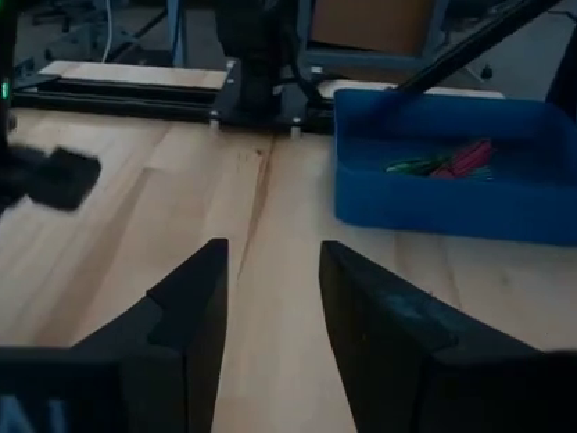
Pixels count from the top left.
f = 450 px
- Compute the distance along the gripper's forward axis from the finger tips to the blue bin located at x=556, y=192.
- 262 millimeters
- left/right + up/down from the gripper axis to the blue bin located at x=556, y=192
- right: 261 millimeters, down: 79 millimeters
